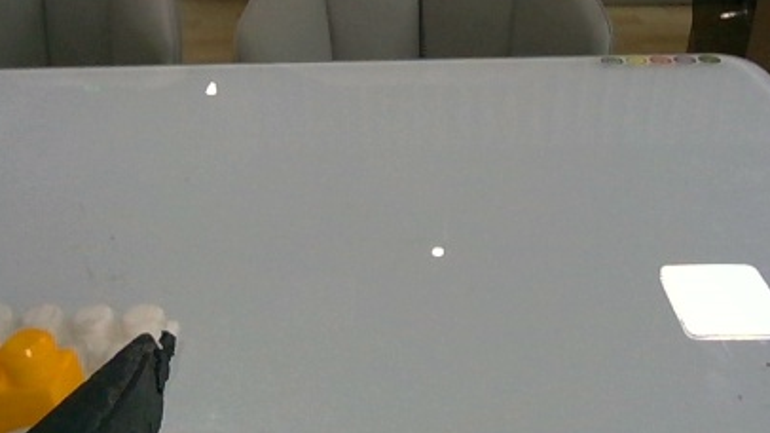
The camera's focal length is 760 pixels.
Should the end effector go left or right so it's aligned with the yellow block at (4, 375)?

left

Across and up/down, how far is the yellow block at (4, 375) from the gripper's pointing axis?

left by 198mm; down by 208mm

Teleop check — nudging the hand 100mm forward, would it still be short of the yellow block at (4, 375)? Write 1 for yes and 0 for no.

1

